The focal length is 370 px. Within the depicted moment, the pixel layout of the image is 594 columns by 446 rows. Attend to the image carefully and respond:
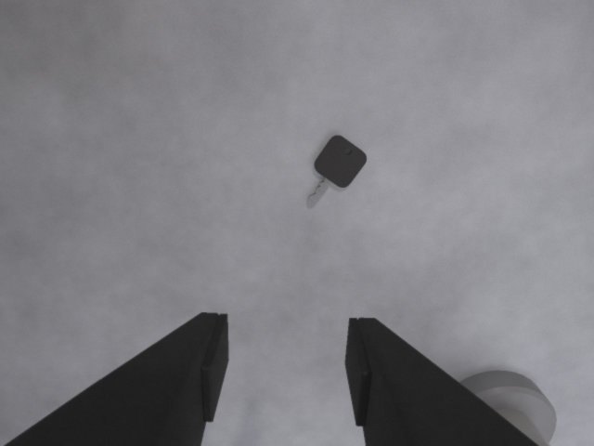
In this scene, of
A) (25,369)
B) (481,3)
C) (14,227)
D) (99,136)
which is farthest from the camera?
(25,369)

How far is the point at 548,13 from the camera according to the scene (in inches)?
8.33

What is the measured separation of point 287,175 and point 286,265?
6.6 cm

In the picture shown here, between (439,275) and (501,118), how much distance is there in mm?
114

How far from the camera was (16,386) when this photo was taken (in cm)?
30.6

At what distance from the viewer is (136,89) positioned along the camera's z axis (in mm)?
226

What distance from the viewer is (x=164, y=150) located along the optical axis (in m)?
0.239

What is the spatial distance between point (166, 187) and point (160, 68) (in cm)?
7.4

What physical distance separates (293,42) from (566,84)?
0.168 m

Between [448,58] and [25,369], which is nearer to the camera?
[448,58]

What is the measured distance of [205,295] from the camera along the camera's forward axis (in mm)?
276

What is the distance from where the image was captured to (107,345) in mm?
291

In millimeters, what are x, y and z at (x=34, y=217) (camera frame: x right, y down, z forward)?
(-182, -4, 255)

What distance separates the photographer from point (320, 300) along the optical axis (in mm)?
277

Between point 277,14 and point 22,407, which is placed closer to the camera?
point 277,14

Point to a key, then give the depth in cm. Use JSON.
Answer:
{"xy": [337, 165], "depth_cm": 23.8}

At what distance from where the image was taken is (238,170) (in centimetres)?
24.3

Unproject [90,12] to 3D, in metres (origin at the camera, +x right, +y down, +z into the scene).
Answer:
(-0.119, -0.121, 0.212)
